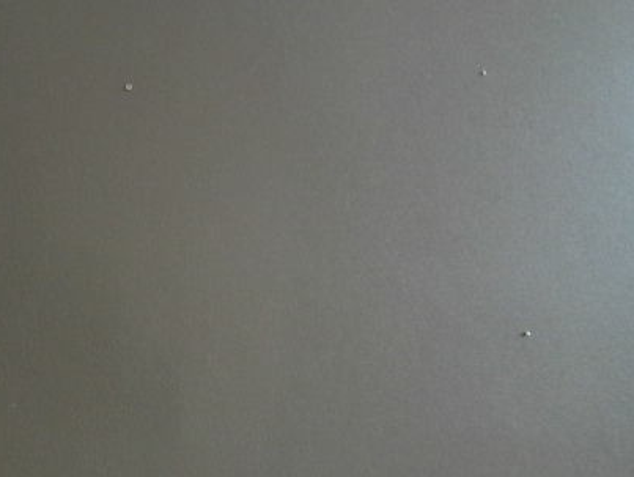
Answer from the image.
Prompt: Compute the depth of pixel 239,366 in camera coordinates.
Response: 9.0 in

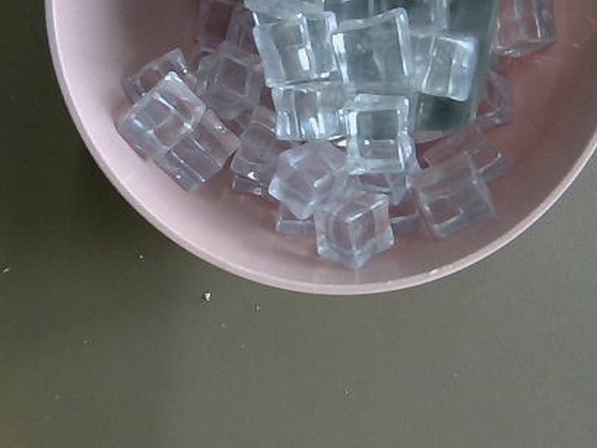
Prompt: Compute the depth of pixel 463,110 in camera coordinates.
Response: 9.7 in

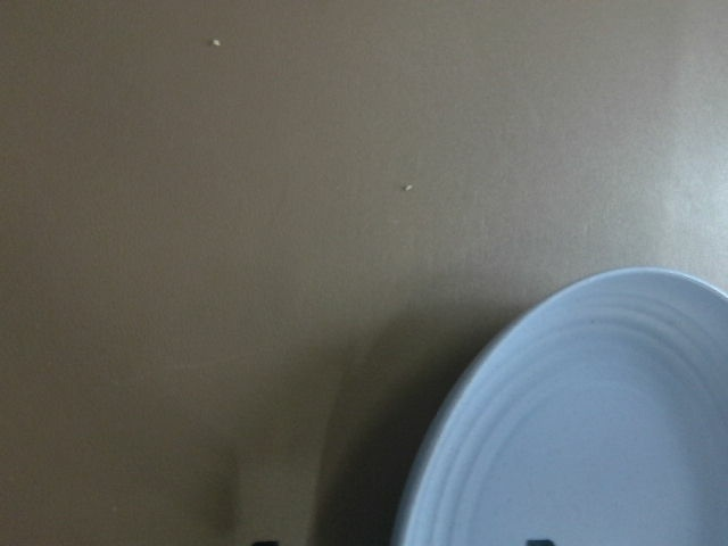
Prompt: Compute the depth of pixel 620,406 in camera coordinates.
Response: 8.9 in

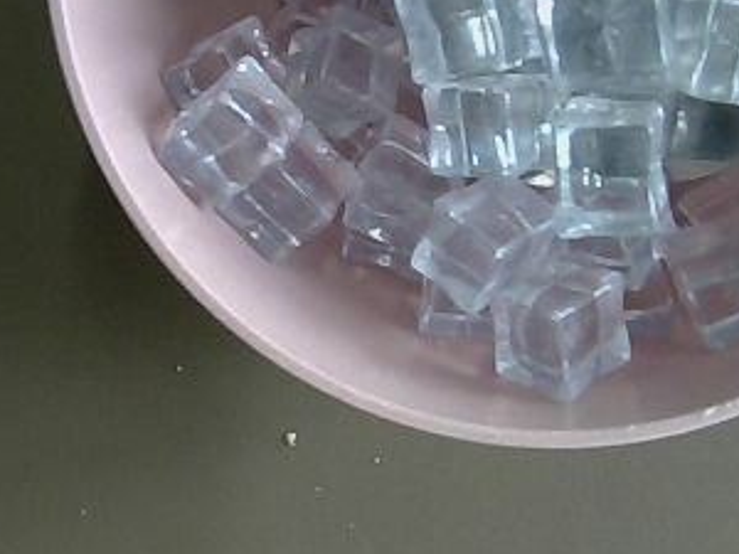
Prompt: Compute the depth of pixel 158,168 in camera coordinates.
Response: 9.7 in

